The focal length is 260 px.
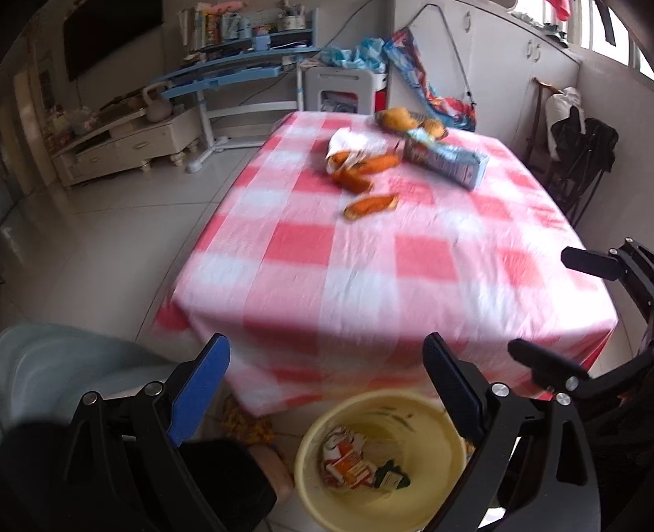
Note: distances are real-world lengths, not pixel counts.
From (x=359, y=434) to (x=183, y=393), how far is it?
46.3 centimetres

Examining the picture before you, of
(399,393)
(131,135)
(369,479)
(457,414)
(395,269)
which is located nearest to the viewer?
(457,414)

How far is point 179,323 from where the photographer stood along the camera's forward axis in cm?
20.2

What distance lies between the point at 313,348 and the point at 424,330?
85 mm

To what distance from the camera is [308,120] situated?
456 mm

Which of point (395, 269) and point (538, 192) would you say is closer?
point (395, 269)

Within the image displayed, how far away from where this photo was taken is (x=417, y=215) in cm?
26.2

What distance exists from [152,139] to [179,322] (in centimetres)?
151.6

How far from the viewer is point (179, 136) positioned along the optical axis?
1.171 metres

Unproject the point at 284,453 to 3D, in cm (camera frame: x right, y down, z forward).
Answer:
(-8.8, 39.6, 42.9)

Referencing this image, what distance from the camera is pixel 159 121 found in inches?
42.42

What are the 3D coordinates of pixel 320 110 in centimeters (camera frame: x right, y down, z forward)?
(-3.2, -80.6, 115.4)

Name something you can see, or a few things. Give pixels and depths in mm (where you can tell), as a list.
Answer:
- dark folding chair (575, 161)
- checked table (367, 269): 209 mm
- grey chair (55, 369)
- white tissue (347, 140): 338 mm
- blue carton (447, 159): 295 mm
- blue desk (234, 70): 811 mm

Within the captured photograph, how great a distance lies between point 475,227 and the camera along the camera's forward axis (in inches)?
9.89

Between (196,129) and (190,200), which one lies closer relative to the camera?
(190,200)

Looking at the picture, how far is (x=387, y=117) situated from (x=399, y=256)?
33.2 centimetres

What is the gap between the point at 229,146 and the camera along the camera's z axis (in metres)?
1.385

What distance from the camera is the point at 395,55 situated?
852 millimetres
